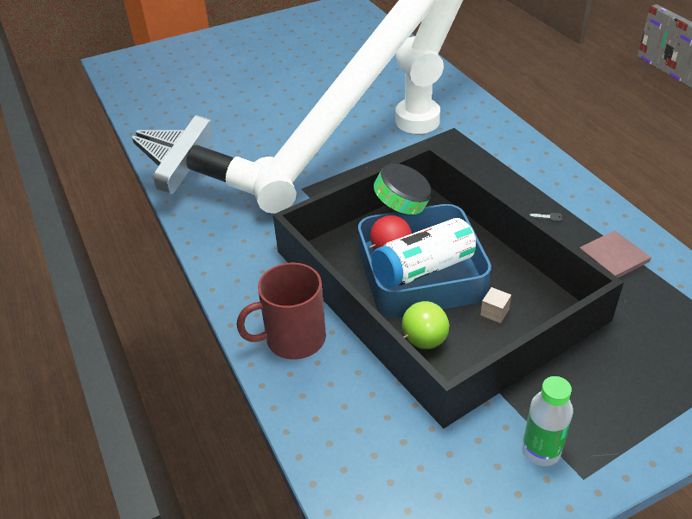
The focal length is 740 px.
Operator: How far back from the lens is the can @ (402,189) (metres)?
Robot: 1.081 metres
Operator: Find the real distance, not the image one, between the cube @ (496,304) and the point at (165,11). Give it in metres.
Robot: 1.551 metres
Operator: Tell me how far into the scene the tile @ (615,253) sits, measured from the camera. Give it in metres.
Robot: 1.103 metres
Operator: Has the bottle @ (547,422) got more than 1.6 metres of space between it and the camera? (yes/no)
Robot: no
Operator: In this image, which is closer: the cube @ (496,304) or the point at (165,11)?
Robot: the cube @ (496,304)
Operator: How far from the camera would you say the point at (272,505) is (metres)?
Robot: 1.833 metres
Operator: Less than 0.87 metres between the lens and the point at (374,187)? (yes/no)
Robot: no
